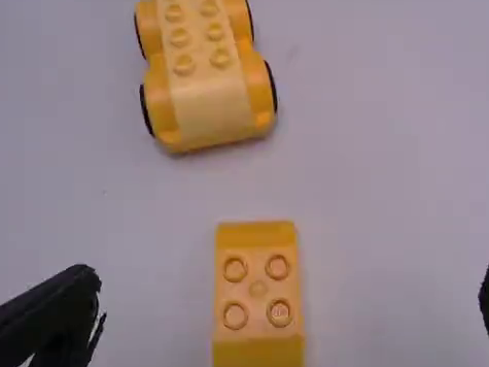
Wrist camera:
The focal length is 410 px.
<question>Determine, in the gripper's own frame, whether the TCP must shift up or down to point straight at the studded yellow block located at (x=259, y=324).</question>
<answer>Down</answer>
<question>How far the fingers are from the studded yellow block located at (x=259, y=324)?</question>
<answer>About 53 millimeters</answer>
